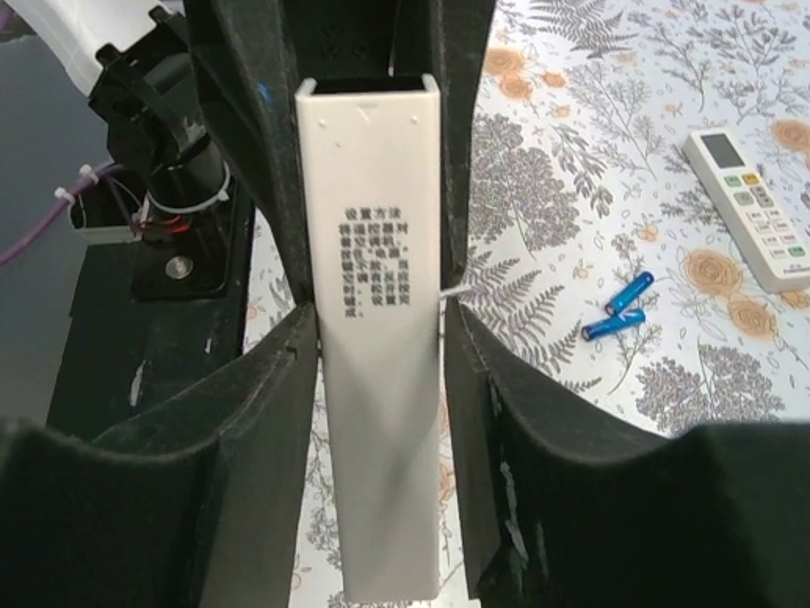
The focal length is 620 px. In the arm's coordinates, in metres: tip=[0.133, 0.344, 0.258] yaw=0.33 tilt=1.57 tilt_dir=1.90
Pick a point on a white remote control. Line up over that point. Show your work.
White remote control: at (782, 264)
Spot straight below the gripper: (381, 317)
Offset right in the image ≈ 0.266 m
Offset up in the image ≈ 0.175 m
Image right, in the arm's axes = (cos(yaw), sin(yaw)) = (cos(0.33), sin(0.33)) = (0.946, 0.324)
Image up, in the arm's axes = (-sin(yaw), cos(yaw)) = (-0.324, 0.946)
Move = offset right * image right + offset up * image up = 0.266 * (0.946, 0.324) + 0.175 * (-0.324, 0.946) = (0.195, 0.252) m
New position = tip + move = (0.133, 0.344) + (0.195, 0.252) = (0.328, 0.596) m
Distance to move = sqrt(0.195^2 + 0.252^2) = 0.319 m
Lined up already (within 0.02 m)? 0.319 >= 0.02, so no
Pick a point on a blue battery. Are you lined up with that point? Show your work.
Blue battery: at (643, 279)
Spot straight below the gripper: (381, 317)
Offset right in the image ≈ 0.172 m
Offset up in the image ≈ 0.172 m
Image right, in the arm's axes = (cos(yaw), sin(yaw)) = (cos(0.33), sin(0.33)) = (0.946, 0.324)
Image up, in the arm's axes = (-sin(yaw), cos(yaw)) = (-0.324, 0.946)
Move = offset right * image right + offset up * image up = 0.172 * (0.946, 0.324) + 0.172 * (-0.324, 0.946) = (0.107, 0.218) m
New position = tip + move = (0.133, 0.344) + (0.107, 0.218) = (0.240, 0.562) m
Distance to move = sqrt(0.107^2 + 0.218^2) = 0.243 m
Lined up (within 0.02 m)? 0.243 >= 0.02, so no
